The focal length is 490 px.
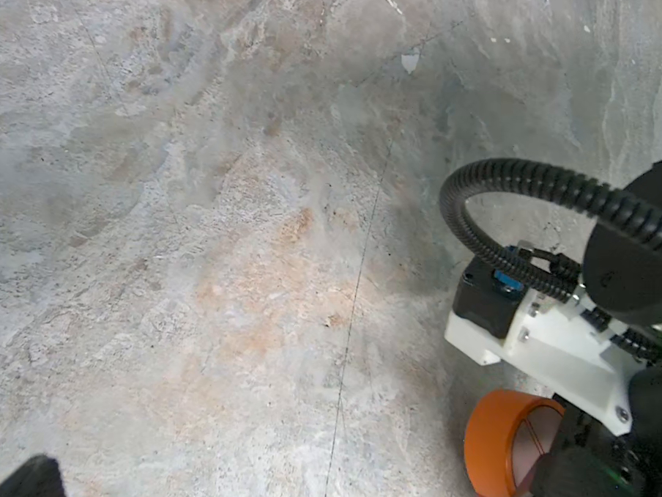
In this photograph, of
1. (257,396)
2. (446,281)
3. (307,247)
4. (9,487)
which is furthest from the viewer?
(446,281)

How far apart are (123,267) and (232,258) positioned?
0.199 ft

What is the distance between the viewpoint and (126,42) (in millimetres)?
283

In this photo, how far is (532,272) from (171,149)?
0.672ft

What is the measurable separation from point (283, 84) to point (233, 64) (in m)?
0.04

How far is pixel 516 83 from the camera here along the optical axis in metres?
0.44

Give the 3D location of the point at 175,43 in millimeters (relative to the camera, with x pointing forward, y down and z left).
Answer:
(297, -122, 99)

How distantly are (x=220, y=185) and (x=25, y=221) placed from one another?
105 mm

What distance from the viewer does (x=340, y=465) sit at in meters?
0.30

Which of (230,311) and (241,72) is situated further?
(241,72)

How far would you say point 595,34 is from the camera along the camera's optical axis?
0.51 metres

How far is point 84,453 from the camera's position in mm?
242

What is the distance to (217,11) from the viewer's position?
31.4cm

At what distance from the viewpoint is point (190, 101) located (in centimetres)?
29.5

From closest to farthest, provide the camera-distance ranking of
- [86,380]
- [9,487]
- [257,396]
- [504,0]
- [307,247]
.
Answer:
[9,487] < [86,380] < [257,396] < [307,247] < [504,0]

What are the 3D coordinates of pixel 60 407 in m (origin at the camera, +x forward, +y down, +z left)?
(0.241, 0.070, 0.130)

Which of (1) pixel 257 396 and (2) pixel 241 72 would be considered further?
(2) pixel 241 72

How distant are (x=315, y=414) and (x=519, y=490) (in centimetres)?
11.8

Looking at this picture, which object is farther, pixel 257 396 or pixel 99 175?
pixel 257 396

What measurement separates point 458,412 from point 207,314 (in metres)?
0.18

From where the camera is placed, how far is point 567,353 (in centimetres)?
24.2

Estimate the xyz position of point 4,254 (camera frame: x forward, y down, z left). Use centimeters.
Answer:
(23.9, 0.2, 16.2)

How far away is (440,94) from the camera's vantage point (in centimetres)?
39.4
